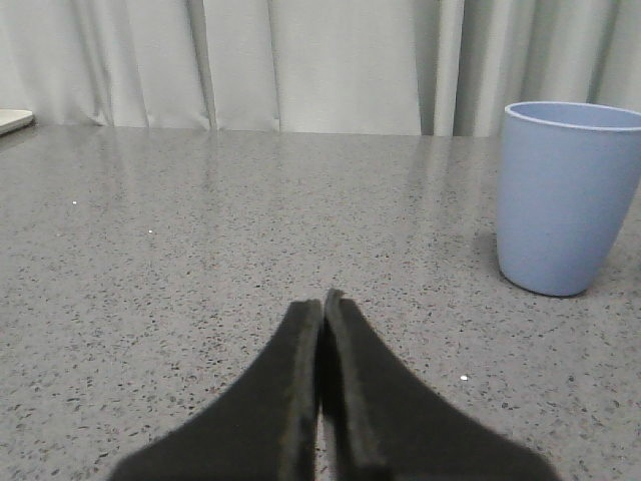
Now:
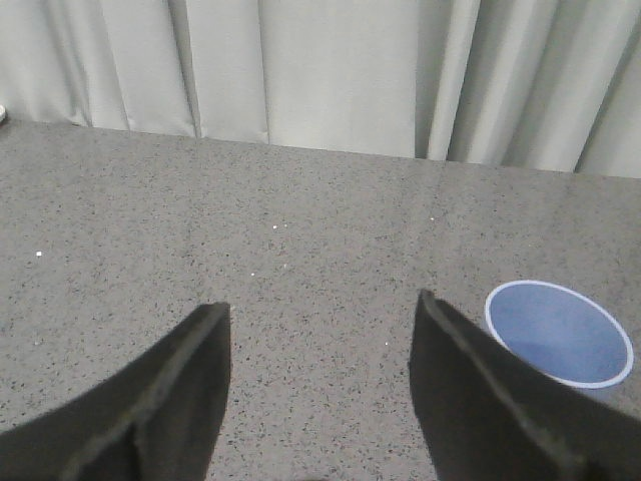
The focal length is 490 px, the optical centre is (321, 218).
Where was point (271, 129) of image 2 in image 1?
[282, 116]
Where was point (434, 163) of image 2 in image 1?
[440, 139]
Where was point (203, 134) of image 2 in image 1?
[218, 126]
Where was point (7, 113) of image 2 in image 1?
[34, 118]
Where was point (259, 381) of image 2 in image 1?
[284, 253]
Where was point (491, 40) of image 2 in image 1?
[481, 18]
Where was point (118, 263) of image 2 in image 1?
[139, 192]
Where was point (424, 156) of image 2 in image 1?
[430, 133]
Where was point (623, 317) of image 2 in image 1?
out of view
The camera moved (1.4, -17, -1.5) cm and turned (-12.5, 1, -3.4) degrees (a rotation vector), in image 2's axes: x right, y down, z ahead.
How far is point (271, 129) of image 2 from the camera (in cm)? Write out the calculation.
In image 1: (282, 116)
Lens distortion: small
Corrected for the turn = (282, 116) rotated by (12.5, -1, 3.4) degrees = (280, -6)
Shift in y = -6 - 129 = -135 px
Pixels from centre = -6 - 218 = -224 px
Depth = (focal length * move down - pixels from centre * move ahead) / shift = (490 * (-17) - (-224) * (-1.5)) / (-135) = (-8330 - 336) / (-135) = -8666 / (-135) = 64.2 cm
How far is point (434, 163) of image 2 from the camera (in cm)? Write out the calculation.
In image 1: (440, 139)
Lens distortion: small
Corrected for the turn = (440, 139) rotated by (12.5, -1, 3.4) degrees = (446, 32)
Shift in y = 32 - 163 = -131 px
Pixels from centre = 32 - 218 = -186 px
Depth = (focal length * move down - pixels from centre * move ahead) / shift = (490 * (-17) - (-186) * (-1.5)) / (-131) = (-8330 - 279) / (-131) = -8609 / (-131) = 65.7 cm
